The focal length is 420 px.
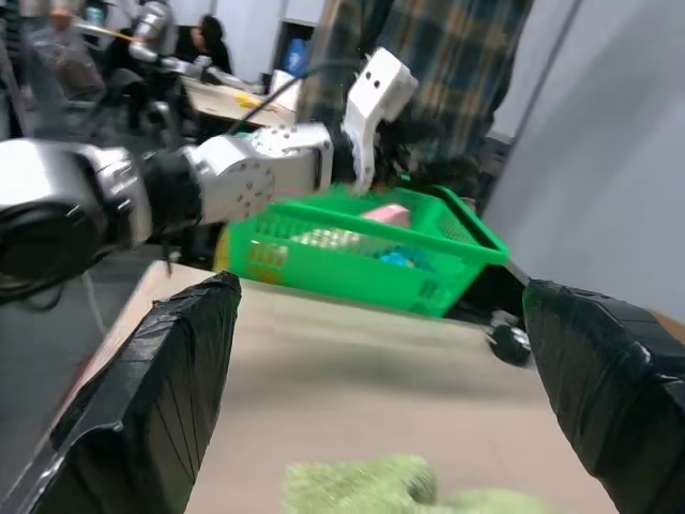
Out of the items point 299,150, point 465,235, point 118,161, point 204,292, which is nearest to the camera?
point 204,292

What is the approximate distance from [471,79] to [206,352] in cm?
88.7

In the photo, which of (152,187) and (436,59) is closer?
(152,187)

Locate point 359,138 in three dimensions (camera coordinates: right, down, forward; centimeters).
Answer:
(1.8, -10.6, 36.9)

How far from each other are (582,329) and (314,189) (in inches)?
12.41

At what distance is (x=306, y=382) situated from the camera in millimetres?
413

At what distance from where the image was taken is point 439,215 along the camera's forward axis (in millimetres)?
789

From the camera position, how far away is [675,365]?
2.37 inches

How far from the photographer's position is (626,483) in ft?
0.216

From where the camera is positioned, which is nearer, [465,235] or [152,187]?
[152,187]

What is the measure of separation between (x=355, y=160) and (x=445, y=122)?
53.3 cm

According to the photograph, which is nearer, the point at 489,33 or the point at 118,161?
the point at 118,161

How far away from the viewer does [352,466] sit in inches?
10.41

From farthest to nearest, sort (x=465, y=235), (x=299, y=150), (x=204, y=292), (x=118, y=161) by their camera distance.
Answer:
1. (x=465, y=235)
2. (x=299, y=150)
3. (x=118, y=161)
4. (x=204, y=292)

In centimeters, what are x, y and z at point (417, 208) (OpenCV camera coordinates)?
(15.5, -10.0, 81.9)

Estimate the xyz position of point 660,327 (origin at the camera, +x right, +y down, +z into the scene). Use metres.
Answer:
(0.052, 0.011, 0.067)

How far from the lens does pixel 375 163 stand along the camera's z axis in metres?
0.390

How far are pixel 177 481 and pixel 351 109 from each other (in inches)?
13.85

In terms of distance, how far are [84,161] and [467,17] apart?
0.775 meters

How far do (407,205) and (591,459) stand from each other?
29.97 inches

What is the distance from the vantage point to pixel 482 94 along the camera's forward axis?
2.758 feet

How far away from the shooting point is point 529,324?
0.324 feet

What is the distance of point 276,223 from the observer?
54.1 cm
